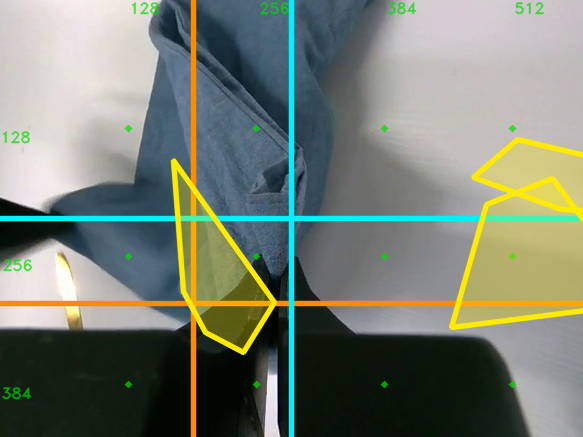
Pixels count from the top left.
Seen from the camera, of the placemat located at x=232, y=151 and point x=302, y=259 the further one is point x=302, y=259.
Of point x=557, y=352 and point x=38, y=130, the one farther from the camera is point x=38, y=130.
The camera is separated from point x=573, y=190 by 229 millimeters.
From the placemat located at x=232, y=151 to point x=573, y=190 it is 209 millimeters.
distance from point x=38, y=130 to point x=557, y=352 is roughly 595 millimeters
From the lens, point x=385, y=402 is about 30 millimeters away.
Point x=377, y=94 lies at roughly 282 millimeters from the camera.
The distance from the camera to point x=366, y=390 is 30 millimeters.
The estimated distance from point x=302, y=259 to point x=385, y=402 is 282 millimeters.
